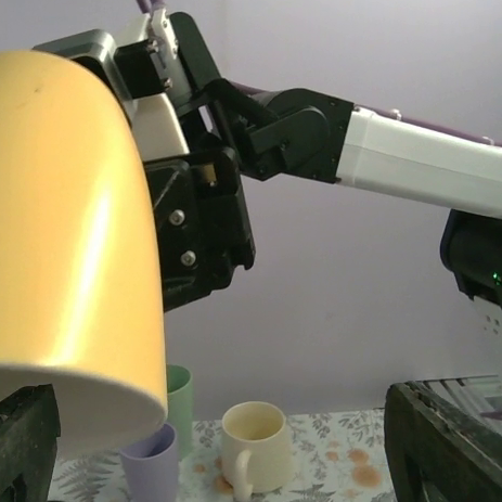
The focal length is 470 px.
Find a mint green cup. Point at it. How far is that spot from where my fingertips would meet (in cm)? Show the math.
Where the fingertips would meet: at (218, 410), depth ≈ 9.5 cm
Mint green cup: at (185, 399), depth ≈ 70.7 cm
Forward = object depth − fingertip depth = 70.7 − 9.5 = 61.2 cm
Right of the fingertips ≈ -3.7 cm
Down from the fingertips ≈ 20.5 cm
Straight-line distance = √(forward² + right² + down²) = √(61.2² + (-3.7)² + 20.5²) = 64.6 cm
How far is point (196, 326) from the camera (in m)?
0.838
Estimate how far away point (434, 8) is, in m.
0.692
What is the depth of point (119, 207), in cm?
11.4
